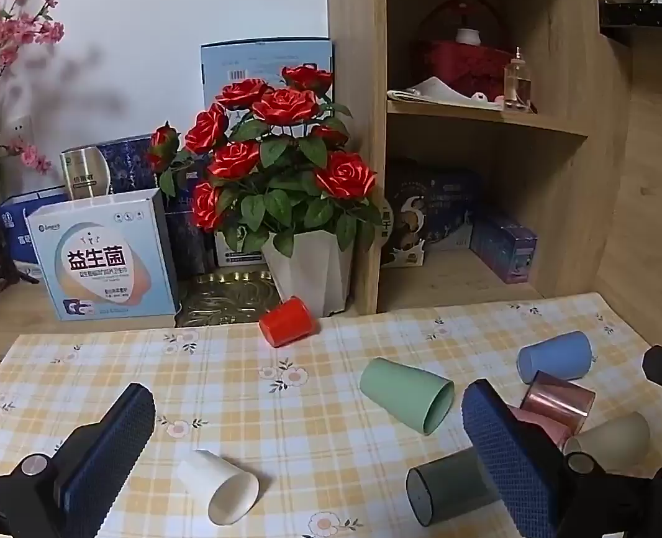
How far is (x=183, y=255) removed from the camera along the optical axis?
772 millimetres

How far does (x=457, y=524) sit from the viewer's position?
1.022 ft

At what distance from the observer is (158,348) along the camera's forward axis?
1.810ft

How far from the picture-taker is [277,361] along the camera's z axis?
542 mm

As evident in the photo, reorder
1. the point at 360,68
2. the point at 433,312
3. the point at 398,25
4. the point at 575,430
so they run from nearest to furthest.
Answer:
the point at 575,430 < the point at 360,68 < the point at 433,312 < the point at 398,25

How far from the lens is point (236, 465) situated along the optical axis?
380mm

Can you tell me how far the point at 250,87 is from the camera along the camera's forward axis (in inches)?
18.65

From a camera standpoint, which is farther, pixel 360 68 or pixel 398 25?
pixel 398 25

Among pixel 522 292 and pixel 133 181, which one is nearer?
pixel 133 181

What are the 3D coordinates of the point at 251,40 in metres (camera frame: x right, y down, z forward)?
(-0.154, -0.464, 0.662)

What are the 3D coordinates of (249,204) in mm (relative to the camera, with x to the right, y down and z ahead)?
(-100, -81, 463)

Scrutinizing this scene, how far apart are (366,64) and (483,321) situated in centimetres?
46.2

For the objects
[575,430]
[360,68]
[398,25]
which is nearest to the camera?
[575,430]

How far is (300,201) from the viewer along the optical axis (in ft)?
1.664

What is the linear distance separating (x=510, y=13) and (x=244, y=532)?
1055mm

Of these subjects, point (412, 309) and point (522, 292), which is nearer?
point (412, 309)

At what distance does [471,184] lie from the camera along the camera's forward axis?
34.12 inches

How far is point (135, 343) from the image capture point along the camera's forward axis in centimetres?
56.0

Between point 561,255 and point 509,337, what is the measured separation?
0.775ft

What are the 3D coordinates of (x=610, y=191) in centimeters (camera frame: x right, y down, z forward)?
(56.9, -15.6, 61.1)

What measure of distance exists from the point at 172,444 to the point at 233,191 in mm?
332

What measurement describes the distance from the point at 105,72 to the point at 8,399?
72.1 cm

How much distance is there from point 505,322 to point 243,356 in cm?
44.9
